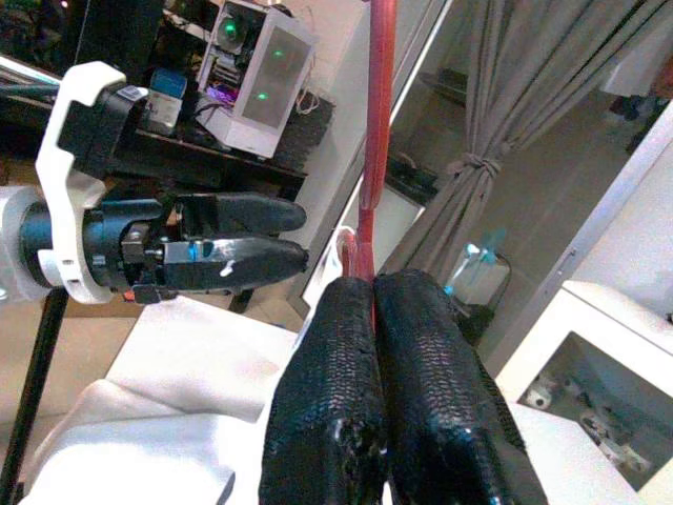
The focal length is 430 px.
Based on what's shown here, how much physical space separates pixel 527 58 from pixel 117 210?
125.4 cm

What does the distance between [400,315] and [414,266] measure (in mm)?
1280

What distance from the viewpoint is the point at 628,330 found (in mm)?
806

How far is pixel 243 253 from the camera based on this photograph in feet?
0.630

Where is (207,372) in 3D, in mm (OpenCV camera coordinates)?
(-132, 128, 430)

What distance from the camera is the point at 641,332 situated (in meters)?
0.794

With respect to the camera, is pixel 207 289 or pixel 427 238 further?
pixel 427 238

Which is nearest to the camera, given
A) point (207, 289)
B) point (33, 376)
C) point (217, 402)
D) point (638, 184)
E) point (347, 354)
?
point (347, 354)

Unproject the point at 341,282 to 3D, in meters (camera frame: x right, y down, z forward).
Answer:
(0.001, 0.007, 0.085)

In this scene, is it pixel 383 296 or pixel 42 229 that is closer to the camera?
pixel 383 296

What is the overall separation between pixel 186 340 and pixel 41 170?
30.8cm

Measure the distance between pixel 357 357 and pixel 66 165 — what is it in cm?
17.9

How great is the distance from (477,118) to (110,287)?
1.229 metres

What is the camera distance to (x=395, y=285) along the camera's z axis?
0.280ft

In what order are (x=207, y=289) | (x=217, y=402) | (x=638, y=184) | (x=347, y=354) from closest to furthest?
(x=347, y=354) < (x=207, y=289) < (x=217, y=402) < (x=638, y=184)

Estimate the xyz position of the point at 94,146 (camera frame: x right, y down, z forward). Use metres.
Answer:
(-0.106, -0.044, 0.183)

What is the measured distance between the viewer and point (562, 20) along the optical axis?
110.0 centimetres

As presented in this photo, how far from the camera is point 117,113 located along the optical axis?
18.0cm

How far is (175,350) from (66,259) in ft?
0.869

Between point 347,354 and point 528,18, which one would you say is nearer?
point 347,354

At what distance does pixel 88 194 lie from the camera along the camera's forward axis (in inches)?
7.96

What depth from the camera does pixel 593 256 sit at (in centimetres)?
115.6

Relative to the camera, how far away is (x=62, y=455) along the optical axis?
0.963 ft
